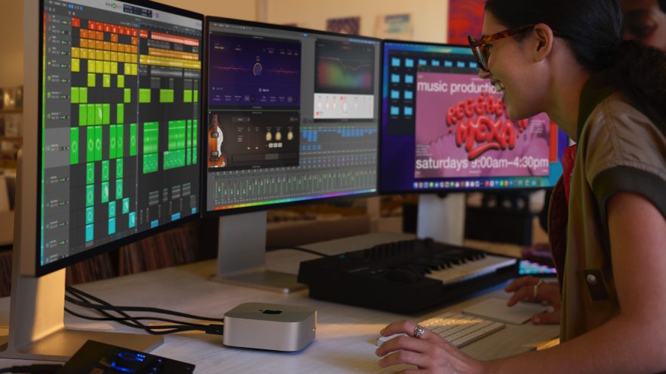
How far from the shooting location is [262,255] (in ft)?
5.72

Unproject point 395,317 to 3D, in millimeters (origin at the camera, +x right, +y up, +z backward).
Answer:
(115, -240, -1417)

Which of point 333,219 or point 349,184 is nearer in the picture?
point 349,184

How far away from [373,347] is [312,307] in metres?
0.21

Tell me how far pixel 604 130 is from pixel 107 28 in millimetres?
717

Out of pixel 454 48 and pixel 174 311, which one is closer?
pixel 174 311

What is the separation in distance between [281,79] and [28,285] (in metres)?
0.71

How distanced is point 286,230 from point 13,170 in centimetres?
142

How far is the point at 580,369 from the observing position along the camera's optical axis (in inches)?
37.7

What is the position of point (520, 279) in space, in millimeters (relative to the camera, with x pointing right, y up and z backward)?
(382, -188, -1561)

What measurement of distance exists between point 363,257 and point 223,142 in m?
0.37

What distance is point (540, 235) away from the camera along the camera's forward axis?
576cm

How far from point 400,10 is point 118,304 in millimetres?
3889

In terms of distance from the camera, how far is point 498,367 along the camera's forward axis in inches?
40.0

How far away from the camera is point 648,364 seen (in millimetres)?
935

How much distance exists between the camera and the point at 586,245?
1.02 metres

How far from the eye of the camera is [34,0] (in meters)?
0.96

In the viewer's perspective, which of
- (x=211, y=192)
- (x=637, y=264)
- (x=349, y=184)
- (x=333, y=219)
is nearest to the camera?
(x=637, y=264)

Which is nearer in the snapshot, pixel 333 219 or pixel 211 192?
pixel 211 192

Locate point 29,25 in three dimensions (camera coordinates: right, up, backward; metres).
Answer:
(-0.38, 0.20, -0.96)

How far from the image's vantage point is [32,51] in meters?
0.96

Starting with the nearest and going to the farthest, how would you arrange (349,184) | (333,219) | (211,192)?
(211,192) → (349,184) → (333,219)

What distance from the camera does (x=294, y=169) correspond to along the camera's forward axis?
1699mm
